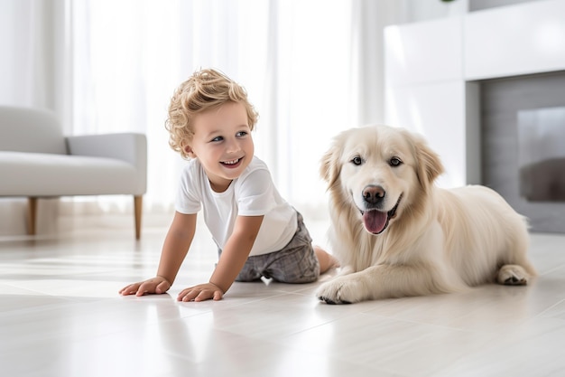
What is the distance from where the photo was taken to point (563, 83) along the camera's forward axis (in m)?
4.37

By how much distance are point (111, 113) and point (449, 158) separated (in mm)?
2935

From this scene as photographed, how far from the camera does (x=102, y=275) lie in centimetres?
214

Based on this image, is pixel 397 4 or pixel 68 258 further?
pixel 397 4

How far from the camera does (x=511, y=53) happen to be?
14.8ft

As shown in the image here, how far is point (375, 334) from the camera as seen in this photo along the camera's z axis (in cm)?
123

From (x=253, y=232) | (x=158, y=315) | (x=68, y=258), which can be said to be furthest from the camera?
(x=68, y=258)

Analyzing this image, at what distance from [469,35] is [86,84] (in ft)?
10.7

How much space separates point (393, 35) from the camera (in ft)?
17.3

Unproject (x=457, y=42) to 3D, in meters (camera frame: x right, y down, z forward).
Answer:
(1.55, -1.29, 4.82)

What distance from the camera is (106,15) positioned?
432 centimetres

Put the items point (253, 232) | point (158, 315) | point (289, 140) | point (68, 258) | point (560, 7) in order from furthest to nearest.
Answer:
point (289, 140) > point (560, 7) > point (68, 258) > point (253, 232) > point (158, 315)

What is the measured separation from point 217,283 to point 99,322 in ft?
1.29

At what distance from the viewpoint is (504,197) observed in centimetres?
466

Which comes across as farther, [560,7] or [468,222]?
[560,7]

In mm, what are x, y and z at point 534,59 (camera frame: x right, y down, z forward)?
(2041, -1044, 4379)

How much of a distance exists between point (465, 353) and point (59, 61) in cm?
393

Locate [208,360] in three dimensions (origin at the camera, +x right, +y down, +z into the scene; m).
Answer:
(-0.14, 0.33, 1.03)

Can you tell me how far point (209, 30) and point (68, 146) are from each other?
168cm

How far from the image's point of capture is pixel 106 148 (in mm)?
3869

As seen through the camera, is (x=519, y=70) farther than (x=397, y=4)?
No

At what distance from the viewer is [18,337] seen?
1.22 meters

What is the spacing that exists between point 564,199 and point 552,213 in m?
0.15
